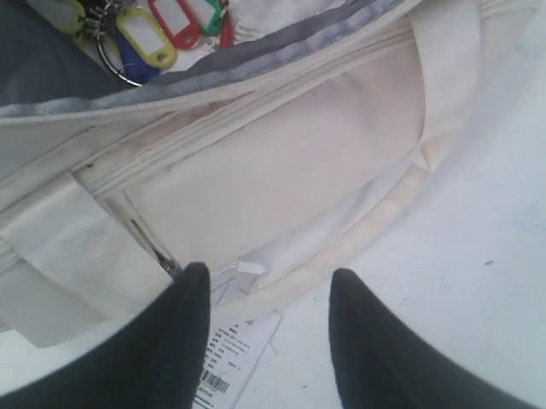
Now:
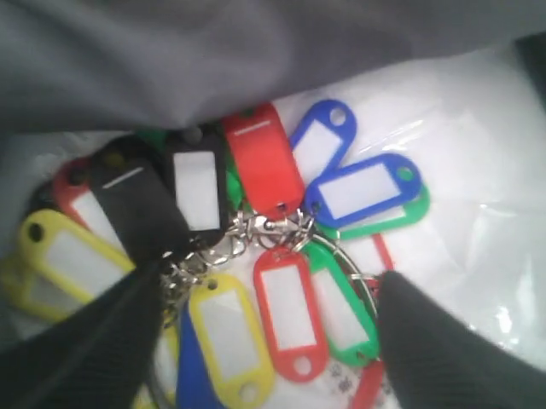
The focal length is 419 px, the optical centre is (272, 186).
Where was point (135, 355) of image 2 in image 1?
on the gripper
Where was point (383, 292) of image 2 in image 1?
on the gripper
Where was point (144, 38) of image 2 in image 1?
out of view
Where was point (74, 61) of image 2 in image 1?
out of view
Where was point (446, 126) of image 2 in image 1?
out of view
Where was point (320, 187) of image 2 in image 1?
out of view
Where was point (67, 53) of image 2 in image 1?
out of view
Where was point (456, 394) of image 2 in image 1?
on the gripper
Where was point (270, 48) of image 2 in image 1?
out of view
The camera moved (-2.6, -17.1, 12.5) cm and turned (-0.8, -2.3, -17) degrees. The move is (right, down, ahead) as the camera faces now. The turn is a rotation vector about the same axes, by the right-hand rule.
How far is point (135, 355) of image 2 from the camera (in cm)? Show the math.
In image 1: it moves with the camera, so can't triangulate
Estimated depth ≈ 9.9 cm
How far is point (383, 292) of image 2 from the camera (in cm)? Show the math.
In image 1: it moves with the camera, so can't triangulate
Estimated depth ≈ 11.3 cm
